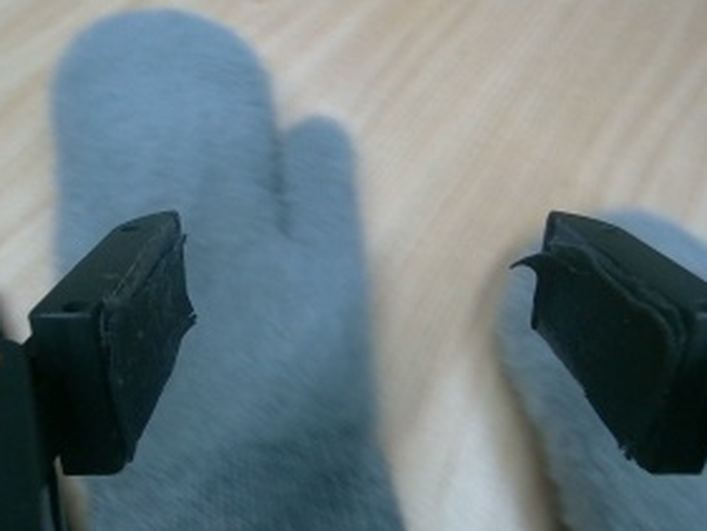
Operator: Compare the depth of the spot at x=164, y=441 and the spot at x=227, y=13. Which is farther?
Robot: the spot at x=227, y=13
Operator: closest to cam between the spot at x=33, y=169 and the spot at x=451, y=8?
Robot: the spot at x=33, y=169
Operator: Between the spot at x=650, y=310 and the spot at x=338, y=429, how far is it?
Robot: 10.5 centimeters
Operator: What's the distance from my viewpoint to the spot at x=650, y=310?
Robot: 7.5 centimeters
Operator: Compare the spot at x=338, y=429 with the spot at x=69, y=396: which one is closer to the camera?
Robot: the spot at x=69, y=396
